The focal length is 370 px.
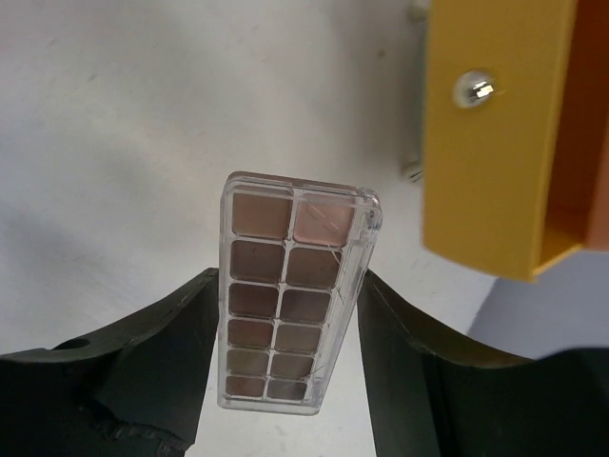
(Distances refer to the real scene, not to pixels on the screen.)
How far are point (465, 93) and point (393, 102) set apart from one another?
161 millimetres

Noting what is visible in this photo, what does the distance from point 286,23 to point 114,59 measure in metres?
0.13

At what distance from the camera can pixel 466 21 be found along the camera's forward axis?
203mm

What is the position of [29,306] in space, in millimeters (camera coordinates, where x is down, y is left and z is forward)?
(44, 169, 226)

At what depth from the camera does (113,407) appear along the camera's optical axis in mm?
63

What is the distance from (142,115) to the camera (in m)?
0.24

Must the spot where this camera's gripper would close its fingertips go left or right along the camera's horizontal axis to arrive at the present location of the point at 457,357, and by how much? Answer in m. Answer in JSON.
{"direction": "right", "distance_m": 0.032}

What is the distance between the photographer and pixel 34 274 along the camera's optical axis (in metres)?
0.22

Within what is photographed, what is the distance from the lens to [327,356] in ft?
0.50

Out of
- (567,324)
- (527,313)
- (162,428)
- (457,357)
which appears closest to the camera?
(457,357)

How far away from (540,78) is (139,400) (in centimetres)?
21.6

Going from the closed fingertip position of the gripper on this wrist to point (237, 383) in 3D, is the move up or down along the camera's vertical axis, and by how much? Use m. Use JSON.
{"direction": "down", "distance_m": 0.048}

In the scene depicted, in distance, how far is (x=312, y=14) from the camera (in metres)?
0.29

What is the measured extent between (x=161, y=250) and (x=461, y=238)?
0.21 m

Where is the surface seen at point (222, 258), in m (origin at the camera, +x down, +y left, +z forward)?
(0.008, 0.028, 0.124)

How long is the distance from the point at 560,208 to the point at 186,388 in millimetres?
279

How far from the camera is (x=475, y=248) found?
23.8cm

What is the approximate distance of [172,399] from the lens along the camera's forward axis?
3.59 inches

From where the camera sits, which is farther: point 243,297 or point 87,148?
point 87,148

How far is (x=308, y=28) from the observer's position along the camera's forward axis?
291 millimetres

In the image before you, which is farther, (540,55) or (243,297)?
(540,55)

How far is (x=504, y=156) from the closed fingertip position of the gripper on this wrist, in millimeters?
144

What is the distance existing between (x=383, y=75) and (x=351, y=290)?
0.28 metres

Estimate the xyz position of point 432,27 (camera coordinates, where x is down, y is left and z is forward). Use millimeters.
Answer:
(-123, -76, 220)

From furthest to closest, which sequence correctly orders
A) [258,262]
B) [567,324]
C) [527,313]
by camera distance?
1. [527,313]
2. [567,324]
3. [258,262]

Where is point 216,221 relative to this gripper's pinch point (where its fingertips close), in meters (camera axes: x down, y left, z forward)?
(-0.026, 0.061, 0.135)

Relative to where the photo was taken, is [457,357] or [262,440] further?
[262,440]
